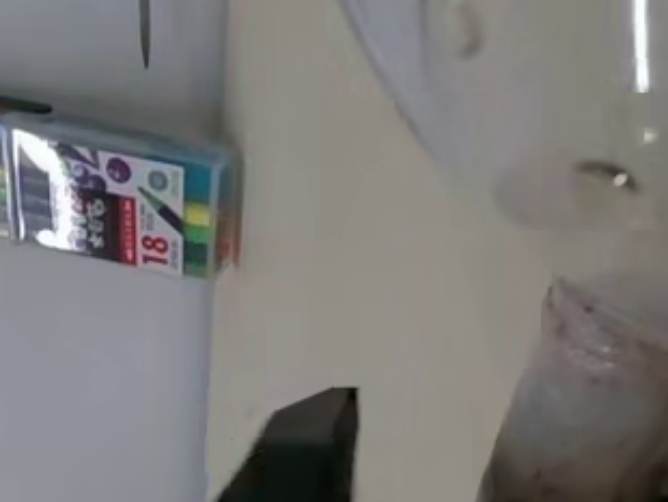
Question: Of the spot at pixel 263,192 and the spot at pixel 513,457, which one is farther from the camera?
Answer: the spot at pixel 263,192

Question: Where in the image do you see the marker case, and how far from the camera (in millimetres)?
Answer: 59,201, 491 mm

